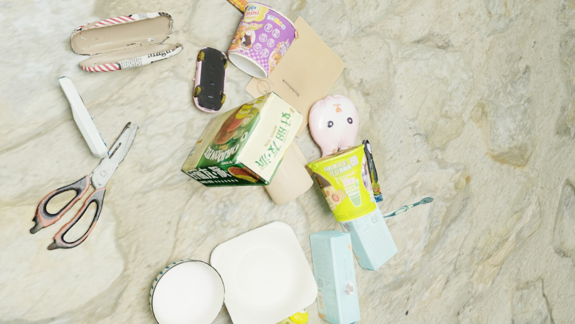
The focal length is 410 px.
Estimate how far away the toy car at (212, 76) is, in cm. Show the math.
Edges: (214, 48), (207, 112)
True size ≈ 11.4 cm
Size in the image = √((214 - 207)² + (112 - 48)²) = 64 px
Distance from the camera = focal length · true size / size in the image = 410 · 11.4 / 64 = 73.0 cm
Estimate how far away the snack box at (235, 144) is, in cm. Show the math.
Edges: (273, 92), (217, 186)
True size ≈ 16.9 cm
Size in the image = √((273 - 217)² + (186 - 92)²) = 109 px
Distance from the camera = focal length · true size / size in the image = 410 · 16.9 / 109 = 63.6 cm
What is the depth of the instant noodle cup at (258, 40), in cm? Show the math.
Edges: (275, 9), (233, 64)
True size ≈ 12.5 cm
Size in the image = √((275 - 233)² + (64 - 9)²) = 69 px
Distance from the camera = focal length · true size / size in the image = 410 · 12.5 / 69 = 74.3 cm
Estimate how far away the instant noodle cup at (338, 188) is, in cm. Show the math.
Edges: (335, 152), (359, 218)
True size ≈ 13.0 cm
Size in the image = √((359 - 335)² + (218 - 152)²) = 70 px
Distance from the camera = focal length · true size / size in the image = 410 · 13.0 / 70 = 76.1 cm
